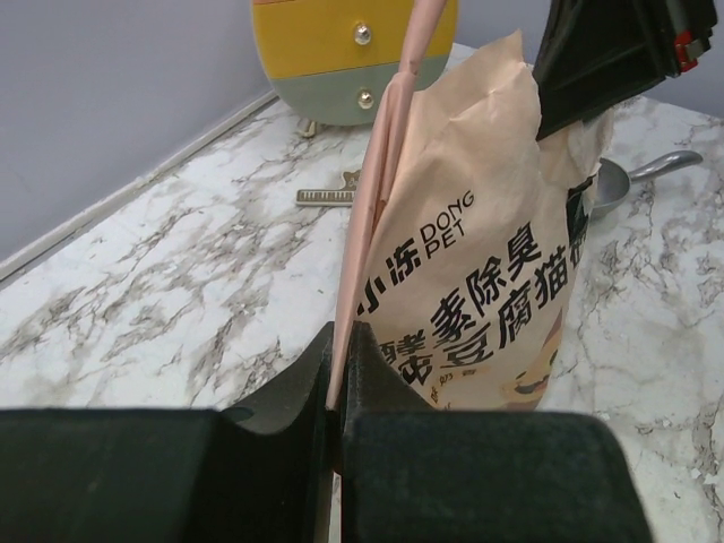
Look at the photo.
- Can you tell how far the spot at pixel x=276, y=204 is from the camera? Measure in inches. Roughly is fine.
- I'd estimate 21 inches.
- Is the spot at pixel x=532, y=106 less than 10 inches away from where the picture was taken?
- Yes
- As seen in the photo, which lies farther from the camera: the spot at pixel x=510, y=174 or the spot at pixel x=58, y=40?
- The farther one is the spot at pixel x=58, y=40.
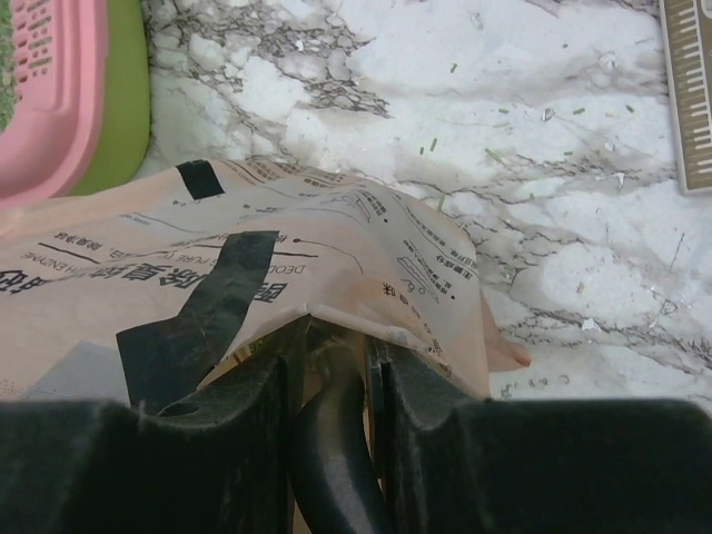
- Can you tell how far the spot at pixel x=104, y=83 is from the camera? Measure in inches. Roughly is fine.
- I'd estimate 11 inches.
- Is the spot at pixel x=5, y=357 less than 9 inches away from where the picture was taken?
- Yes
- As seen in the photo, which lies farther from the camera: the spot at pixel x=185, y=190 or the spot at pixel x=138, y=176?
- The farther one is the spot at pixel x=138, y=176.
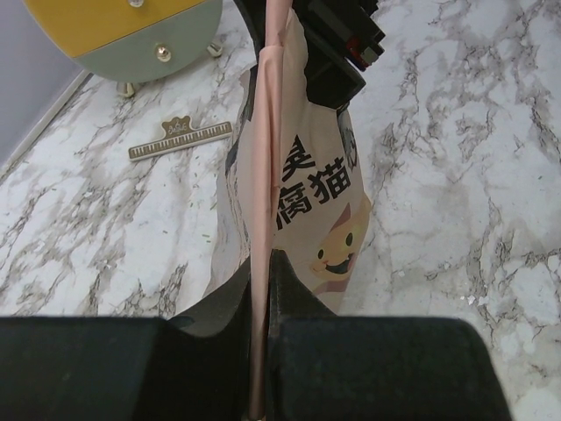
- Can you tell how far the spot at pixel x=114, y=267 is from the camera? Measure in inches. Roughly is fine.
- I'd estimate 16 inches.
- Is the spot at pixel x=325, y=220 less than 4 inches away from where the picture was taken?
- No
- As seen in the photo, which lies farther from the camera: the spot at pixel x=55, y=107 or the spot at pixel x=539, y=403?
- The farther one is the spot at pixel x=55, y=107.
